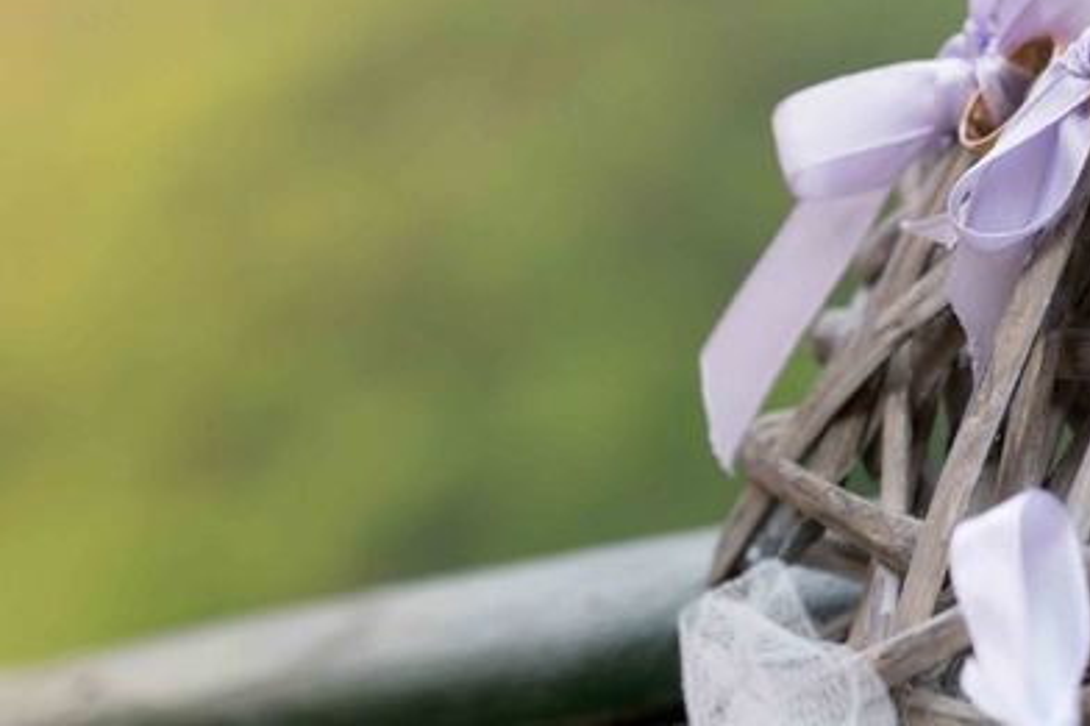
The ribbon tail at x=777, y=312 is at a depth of 43.5 cm.
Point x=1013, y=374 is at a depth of 37.0 cm.
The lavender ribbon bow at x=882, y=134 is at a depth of 41.4 cm.
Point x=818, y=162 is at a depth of 41.7 cm.
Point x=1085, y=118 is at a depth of 37.7 cm.
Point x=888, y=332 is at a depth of 40.3 cm.
